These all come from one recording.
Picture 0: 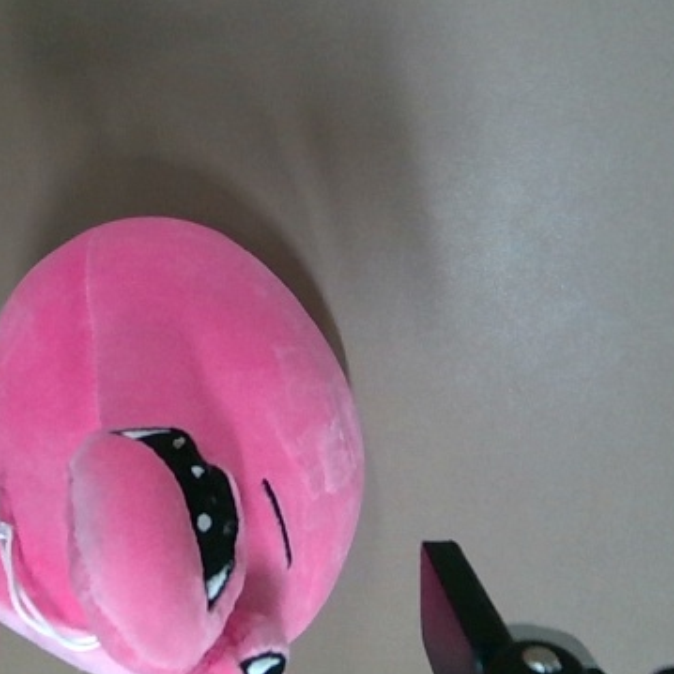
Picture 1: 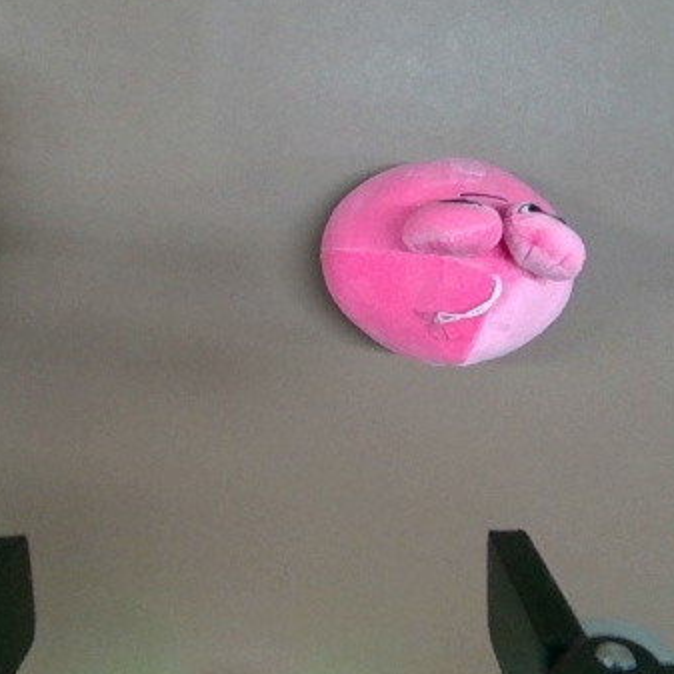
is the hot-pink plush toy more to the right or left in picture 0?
Left
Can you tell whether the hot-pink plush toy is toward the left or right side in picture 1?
Right
